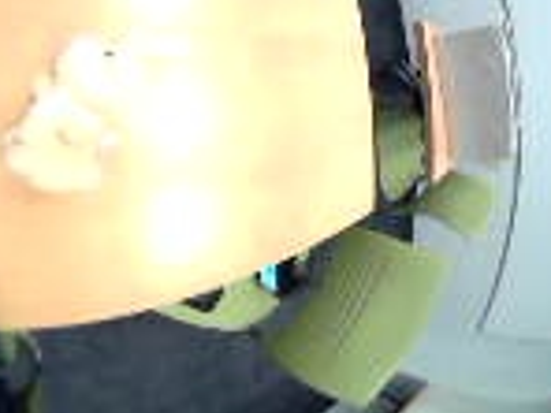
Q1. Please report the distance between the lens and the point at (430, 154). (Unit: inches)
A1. 32.0

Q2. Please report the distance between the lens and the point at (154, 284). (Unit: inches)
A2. 12.3

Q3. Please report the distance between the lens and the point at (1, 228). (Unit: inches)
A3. 7.5

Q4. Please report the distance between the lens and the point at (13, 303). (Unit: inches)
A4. 8.5

